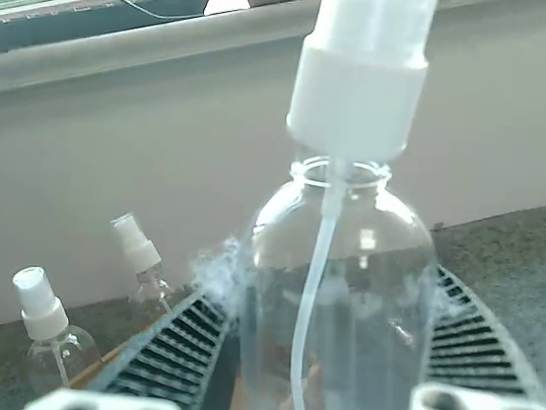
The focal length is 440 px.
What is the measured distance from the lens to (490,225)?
49.1 cm

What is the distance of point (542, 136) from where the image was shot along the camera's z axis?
483 mm

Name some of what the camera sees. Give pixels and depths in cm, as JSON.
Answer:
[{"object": "held bottle", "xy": [340, 303], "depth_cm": 8.3}]

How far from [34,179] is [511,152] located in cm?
50.0

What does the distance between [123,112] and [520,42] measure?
0.398 metres

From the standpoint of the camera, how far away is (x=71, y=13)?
1.265ft

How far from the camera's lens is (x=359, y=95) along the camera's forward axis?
74mm

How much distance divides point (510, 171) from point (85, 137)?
45.0 centimetres

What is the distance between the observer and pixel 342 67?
7.3 cm

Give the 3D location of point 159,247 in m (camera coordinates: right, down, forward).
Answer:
(-0.124, 0.046, 0.484)

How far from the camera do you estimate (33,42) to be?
38.9 centimetres

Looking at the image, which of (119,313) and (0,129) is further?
(119,313)

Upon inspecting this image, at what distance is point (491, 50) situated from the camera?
44.3cm

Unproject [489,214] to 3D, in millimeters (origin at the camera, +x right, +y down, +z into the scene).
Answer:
(248, 11, 511)

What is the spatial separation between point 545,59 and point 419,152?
153mm

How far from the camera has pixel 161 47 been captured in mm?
390

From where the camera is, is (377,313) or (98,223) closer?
(377,313)

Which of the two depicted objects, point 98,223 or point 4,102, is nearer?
point 4,102
